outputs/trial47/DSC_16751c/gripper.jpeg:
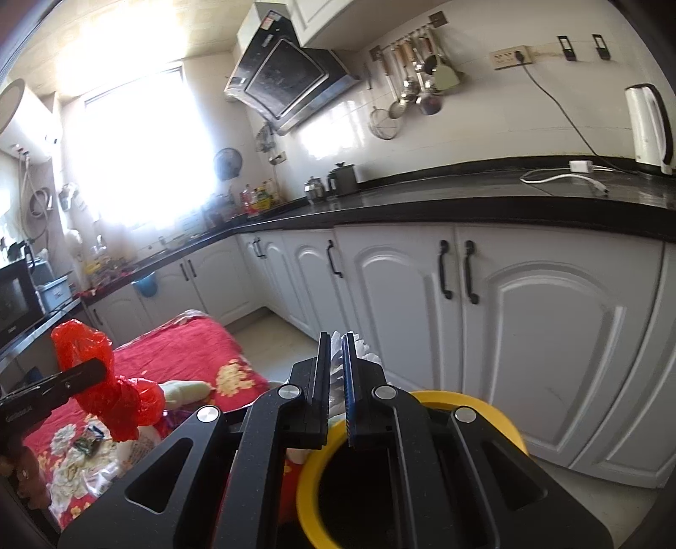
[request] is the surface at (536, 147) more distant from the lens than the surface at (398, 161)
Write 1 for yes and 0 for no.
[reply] 0
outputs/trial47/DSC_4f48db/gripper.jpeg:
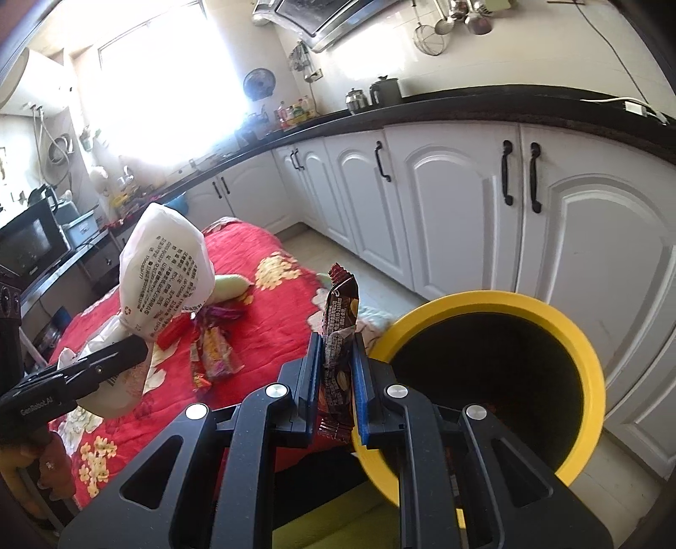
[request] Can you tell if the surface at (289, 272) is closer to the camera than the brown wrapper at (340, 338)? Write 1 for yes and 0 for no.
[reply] 0
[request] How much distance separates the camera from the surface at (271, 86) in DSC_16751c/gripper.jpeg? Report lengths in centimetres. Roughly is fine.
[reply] 125
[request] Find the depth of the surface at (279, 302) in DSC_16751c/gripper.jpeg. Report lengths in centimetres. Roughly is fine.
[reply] 156
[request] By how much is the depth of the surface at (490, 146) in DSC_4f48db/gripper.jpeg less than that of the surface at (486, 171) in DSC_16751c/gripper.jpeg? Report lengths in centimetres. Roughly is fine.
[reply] 41
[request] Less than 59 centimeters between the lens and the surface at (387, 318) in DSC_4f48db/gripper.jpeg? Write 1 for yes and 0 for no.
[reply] 1
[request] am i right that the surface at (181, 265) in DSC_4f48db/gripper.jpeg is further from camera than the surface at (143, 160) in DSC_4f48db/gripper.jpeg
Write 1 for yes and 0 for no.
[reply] 0
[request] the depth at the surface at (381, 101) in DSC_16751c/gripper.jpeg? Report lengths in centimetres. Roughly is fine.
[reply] 99
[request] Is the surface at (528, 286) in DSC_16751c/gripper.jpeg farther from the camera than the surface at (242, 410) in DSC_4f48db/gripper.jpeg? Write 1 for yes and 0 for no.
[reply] 1
